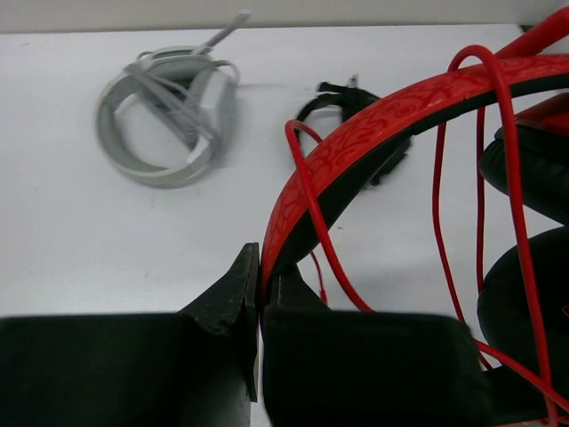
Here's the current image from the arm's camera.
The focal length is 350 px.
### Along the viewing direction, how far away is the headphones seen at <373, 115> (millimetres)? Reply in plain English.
From where the picture was taken, the headphones seen at <373, 115> is about 105 millimetres away.

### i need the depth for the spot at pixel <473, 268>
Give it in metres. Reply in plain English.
The distance from the camera to the spot at pixel <473, 268> is 0.528 metres.

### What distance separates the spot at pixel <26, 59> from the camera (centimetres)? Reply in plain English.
The estimated depth of the spot at pixel <26, 59> from the camera is 53.7 centimetres.

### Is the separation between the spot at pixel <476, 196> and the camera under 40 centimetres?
No.

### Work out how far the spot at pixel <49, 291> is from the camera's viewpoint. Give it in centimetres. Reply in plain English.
From where the picture was taken, the spot at pixel <49, 291> is about 42.7 centimetres away.

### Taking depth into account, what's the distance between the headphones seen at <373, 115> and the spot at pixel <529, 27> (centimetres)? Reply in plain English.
Measured point to point, the headphones seen at <373, 115> and the spot at pixel <529, 27> are 92.2 centimetres apart.

